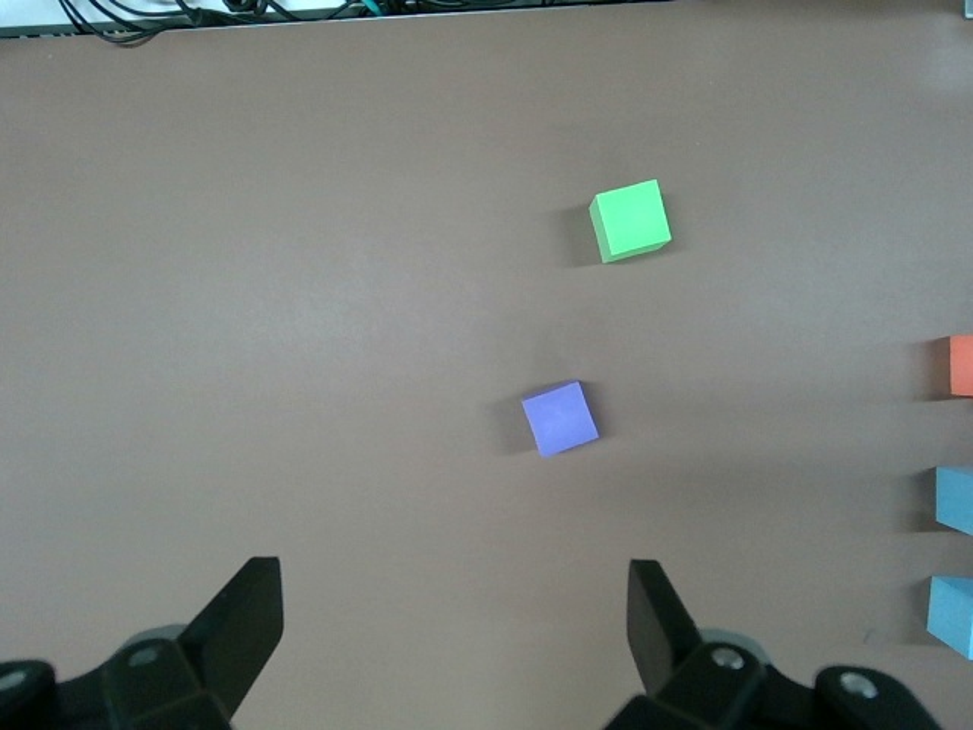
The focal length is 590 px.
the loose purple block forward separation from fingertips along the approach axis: 417mm
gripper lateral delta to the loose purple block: right: 77mm
